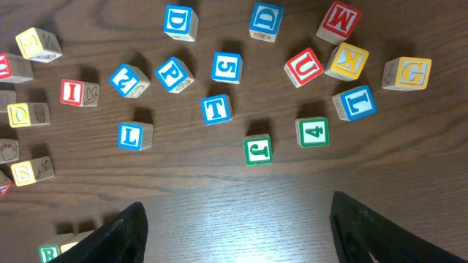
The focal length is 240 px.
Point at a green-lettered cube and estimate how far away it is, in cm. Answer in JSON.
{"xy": [311, 126], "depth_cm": 25.6}
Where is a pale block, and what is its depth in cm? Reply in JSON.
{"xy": [33, 171], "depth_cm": 30.7}
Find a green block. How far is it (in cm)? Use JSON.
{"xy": [49, 251], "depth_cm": 31.4}
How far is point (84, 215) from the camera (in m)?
0.336
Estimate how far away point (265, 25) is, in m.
0.252
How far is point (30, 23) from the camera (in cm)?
32.0
